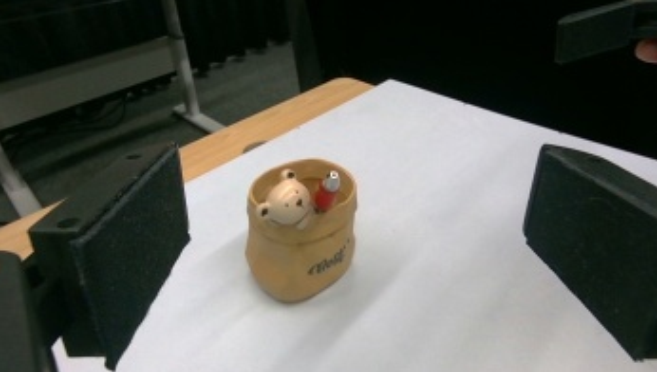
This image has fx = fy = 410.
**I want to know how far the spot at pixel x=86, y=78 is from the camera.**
155.3 cm

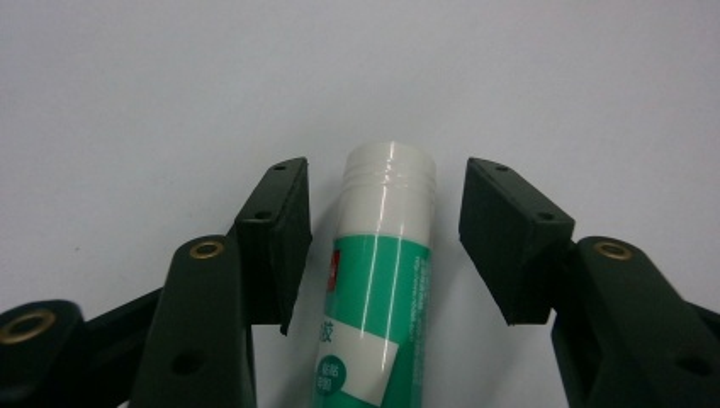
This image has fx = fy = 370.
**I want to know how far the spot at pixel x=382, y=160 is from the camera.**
9.5 cm

